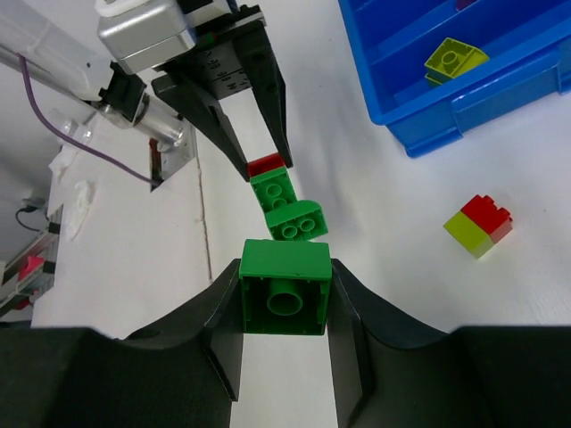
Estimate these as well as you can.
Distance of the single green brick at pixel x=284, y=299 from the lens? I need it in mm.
132
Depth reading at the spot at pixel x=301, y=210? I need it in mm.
295
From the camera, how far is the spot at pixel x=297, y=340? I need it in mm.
385
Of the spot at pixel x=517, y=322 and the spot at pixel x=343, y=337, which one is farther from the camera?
spot at pixel x=517, y=322
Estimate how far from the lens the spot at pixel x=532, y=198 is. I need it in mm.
289
